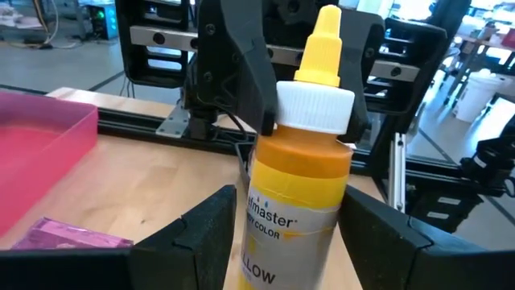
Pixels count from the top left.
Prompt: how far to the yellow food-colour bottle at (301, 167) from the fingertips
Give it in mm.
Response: About 29 millimeters.

